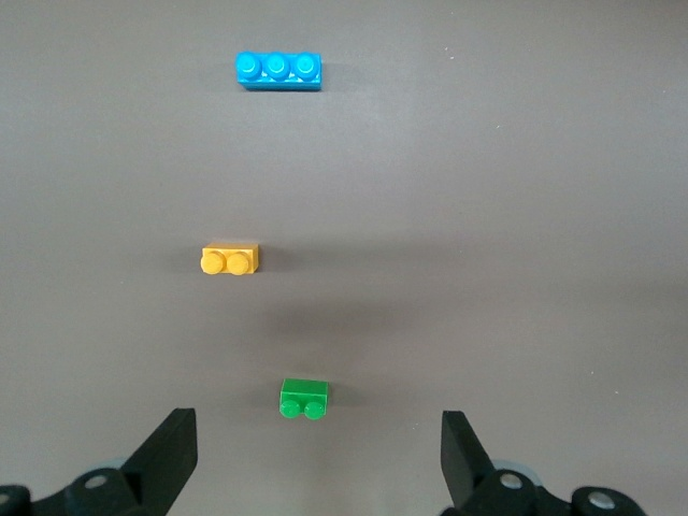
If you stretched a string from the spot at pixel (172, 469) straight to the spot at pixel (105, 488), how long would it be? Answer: 28 mm
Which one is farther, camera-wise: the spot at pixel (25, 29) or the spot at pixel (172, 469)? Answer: the spot at pixel (25, 29)
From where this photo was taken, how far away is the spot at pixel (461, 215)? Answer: 551 mm
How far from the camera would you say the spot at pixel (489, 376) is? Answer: 605 mm
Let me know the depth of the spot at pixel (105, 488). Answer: 102 mm
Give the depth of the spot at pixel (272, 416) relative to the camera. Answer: 608 mm
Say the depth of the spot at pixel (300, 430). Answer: 615 mm
